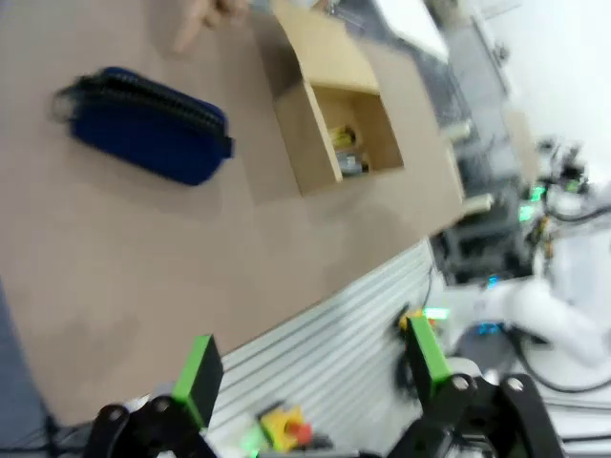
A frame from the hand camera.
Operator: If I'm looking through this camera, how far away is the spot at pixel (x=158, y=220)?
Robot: 0.42 metres.
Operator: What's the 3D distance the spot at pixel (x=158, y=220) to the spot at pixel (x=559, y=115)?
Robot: 4.17 metres.
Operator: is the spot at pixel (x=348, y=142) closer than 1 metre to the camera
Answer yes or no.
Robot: Yes.
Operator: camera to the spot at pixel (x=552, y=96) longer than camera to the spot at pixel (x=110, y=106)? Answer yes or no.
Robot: Yes.
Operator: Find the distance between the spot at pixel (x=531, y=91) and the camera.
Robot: 3.10 metres.
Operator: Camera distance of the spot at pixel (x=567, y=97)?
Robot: 2.84 metres.
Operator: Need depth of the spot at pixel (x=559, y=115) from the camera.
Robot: 2.97 metres.
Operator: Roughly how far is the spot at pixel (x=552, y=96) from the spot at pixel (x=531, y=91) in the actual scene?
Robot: 0.26 metres.
